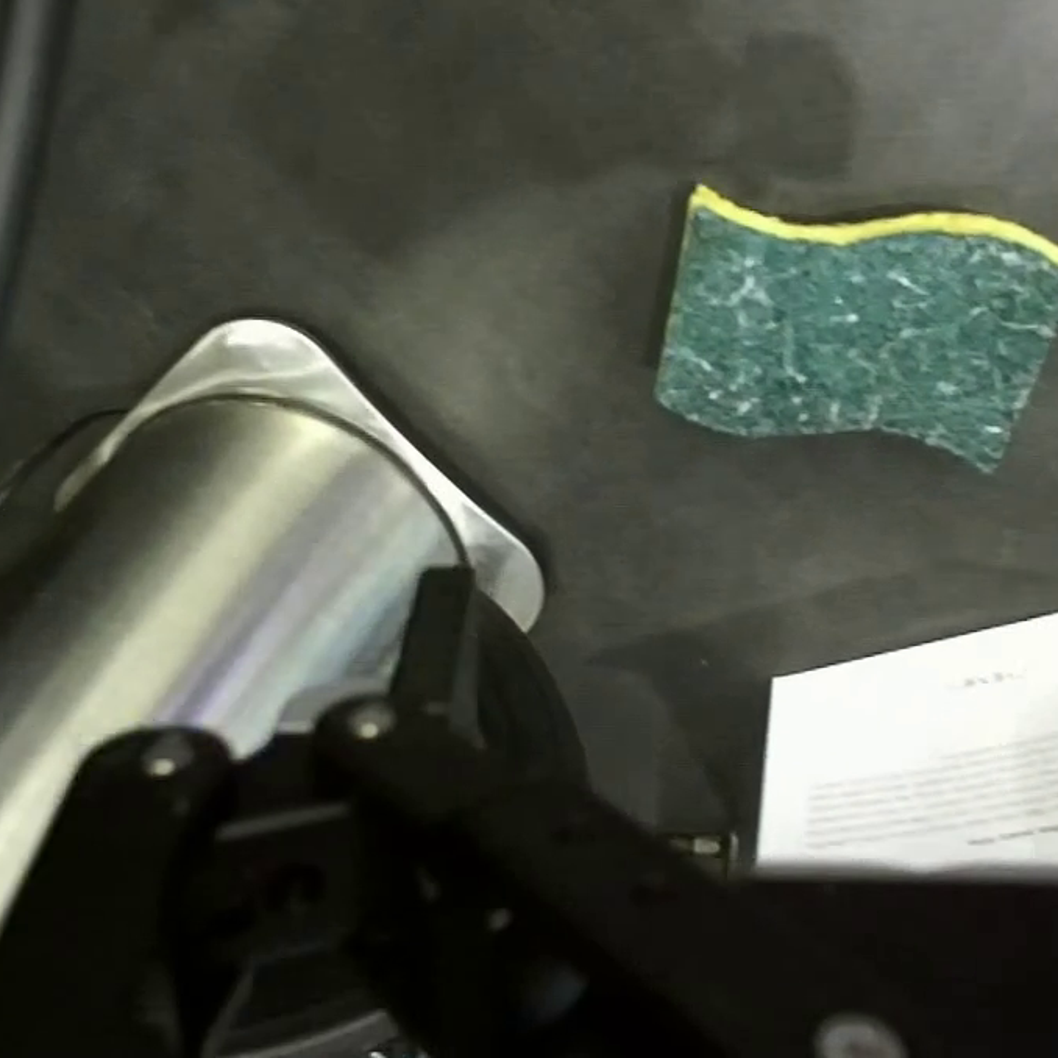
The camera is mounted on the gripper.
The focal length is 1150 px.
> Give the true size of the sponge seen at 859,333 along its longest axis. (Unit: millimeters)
111 millimeters.
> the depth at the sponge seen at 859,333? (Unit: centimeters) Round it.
34 centimeters.
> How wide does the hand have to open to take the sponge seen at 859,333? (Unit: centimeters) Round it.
7 centimeters.
